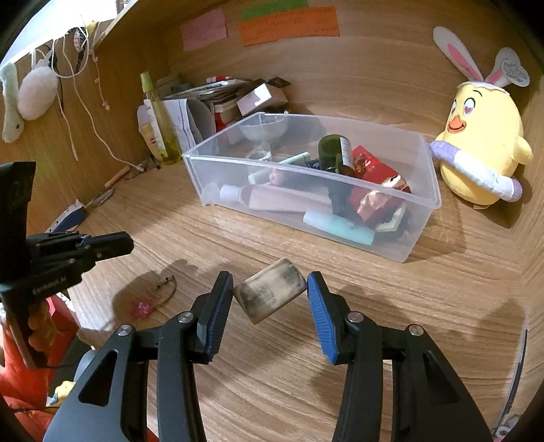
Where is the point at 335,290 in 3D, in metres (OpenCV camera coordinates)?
(0.055, 0.053, 0.160)

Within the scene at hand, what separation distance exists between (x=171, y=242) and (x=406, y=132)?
326 millimetres

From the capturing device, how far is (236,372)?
12.2 cm

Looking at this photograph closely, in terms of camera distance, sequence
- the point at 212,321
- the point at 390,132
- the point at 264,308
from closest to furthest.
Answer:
the point at 212,321
the point at 264,308
the point at 390,132

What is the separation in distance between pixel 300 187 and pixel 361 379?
148mm

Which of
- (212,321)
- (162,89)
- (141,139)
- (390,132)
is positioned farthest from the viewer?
(141,139)

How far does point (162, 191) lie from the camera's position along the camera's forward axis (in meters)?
0.33

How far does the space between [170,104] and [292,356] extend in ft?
1.43

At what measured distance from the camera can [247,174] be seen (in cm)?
19.5

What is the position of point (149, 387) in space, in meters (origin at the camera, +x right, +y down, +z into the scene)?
(-0.100, 0.136, 0.116)

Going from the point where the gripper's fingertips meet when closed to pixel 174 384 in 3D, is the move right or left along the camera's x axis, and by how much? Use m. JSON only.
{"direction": "left", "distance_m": 0.028}

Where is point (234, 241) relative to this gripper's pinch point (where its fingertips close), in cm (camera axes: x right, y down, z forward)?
(-3.7, -2.0, 9.0)

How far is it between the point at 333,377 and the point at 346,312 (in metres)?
0.07

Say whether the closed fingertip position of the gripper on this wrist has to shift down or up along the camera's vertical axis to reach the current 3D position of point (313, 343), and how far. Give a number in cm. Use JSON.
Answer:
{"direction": "down", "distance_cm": 4.8}

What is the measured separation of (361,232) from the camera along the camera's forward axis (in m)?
0.17

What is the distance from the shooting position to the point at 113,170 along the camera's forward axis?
1.351ft

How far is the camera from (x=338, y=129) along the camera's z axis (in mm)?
260

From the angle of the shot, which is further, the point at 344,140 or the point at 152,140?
the point at 152,140

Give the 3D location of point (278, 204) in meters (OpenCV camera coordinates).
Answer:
(0.010, -0.020, 0.204)

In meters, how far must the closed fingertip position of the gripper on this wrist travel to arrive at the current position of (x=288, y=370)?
0.07

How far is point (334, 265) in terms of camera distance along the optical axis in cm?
17.8

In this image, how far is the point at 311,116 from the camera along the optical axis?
26.8 cm

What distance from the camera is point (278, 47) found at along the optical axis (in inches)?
11.80

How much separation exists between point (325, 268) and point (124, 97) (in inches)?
22.80

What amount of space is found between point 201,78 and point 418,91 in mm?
489

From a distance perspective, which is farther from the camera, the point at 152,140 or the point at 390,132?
the point at 152,140
